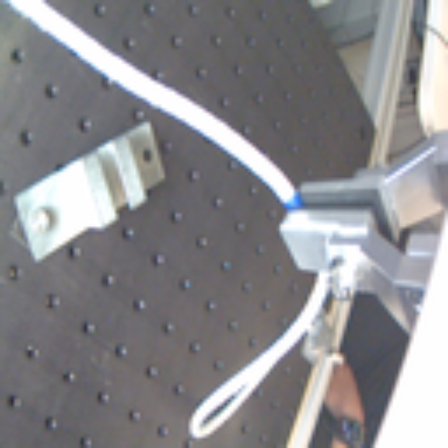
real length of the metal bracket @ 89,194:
9cm
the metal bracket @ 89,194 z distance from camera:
18cm
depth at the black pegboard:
22cm
